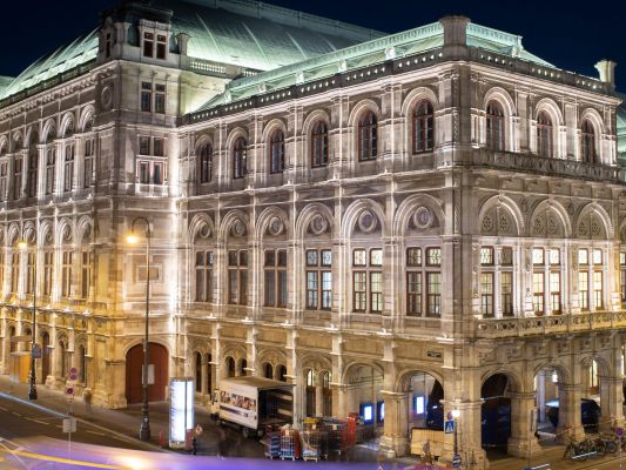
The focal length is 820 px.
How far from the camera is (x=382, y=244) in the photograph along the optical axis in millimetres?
42016

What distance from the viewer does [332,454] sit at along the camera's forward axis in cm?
4022

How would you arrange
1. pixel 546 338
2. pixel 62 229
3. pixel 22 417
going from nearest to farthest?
1. pixel 546 338
2. pixel 22 417
3. pixel 62 229

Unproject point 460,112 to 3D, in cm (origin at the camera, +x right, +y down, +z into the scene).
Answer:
(705, -585, 3838)

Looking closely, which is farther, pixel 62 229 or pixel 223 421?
pixel 62 229

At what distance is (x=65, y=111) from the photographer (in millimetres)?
62772

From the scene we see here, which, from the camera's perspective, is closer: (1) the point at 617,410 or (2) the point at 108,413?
(1) the point at 617,410

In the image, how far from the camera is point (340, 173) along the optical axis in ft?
145

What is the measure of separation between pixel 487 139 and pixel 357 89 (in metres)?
7.70

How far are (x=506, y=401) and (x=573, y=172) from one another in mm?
13244

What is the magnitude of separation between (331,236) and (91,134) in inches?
911

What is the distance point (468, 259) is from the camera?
3791 cm

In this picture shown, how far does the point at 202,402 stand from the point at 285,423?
12.7 m

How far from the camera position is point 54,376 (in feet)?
201

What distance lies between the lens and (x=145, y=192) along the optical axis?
5640 cm

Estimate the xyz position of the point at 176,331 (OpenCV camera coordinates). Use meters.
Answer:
(-9.28, 6.58, 56.63)

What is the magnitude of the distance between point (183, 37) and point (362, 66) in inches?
757

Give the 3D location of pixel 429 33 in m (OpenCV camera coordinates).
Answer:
(6.30, -10.92, 43.59)

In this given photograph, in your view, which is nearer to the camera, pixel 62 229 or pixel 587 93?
pixel 587 93

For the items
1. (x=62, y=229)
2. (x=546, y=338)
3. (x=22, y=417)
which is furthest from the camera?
(x=62, y=229)

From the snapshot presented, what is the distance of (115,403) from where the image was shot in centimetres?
5441

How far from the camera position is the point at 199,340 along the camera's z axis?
55.1m

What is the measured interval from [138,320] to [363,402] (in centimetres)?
1822
